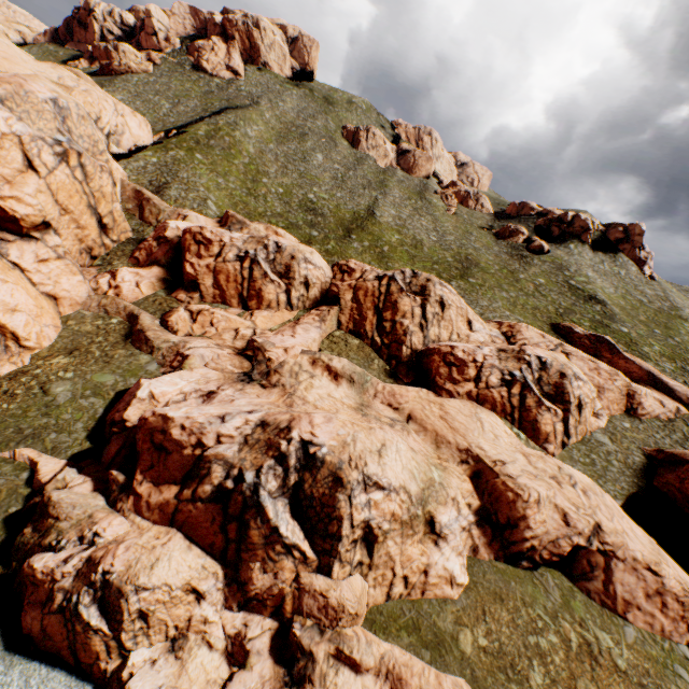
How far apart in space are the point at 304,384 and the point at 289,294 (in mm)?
14724

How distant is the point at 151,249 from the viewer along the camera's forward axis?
4075cm

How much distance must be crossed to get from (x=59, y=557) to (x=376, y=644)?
50.6 feet

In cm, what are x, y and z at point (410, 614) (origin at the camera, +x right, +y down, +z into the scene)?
(366, 1492, 1906)

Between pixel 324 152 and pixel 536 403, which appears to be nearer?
pixel 536 403

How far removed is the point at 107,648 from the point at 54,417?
613 inches

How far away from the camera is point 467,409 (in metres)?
30.2

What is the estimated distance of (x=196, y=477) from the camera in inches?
738

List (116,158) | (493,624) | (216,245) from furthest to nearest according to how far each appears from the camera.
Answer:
1. (116,158)
2. (216,245)
3. (493,624)

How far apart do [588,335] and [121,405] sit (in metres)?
54.3

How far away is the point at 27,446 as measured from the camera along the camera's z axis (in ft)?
71.9

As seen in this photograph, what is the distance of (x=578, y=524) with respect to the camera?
22.3 metres

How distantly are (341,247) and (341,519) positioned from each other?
44.9 m

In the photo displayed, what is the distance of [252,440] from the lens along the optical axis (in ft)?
65.1

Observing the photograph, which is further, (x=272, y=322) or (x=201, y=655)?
(x=272, y=322)

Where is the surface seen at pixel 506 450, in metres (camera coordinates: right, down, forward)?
(12.70, 8.31, 27.00)

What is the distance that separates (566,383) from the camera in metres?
32.5

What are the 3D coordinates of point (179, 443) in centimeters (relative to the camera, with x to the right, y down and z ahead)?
(-946, 564, 1972)

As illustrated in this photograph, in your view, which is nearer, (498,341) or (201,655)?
(201,655)

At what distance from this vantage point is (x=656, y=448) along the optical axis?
1302 inches

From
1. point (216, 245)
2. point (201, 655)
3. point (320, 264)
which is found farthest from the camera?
point (320, 264)

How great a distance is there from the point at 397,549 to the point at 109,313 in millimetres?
32831

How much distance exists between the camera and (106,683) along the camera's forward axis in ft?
48.6
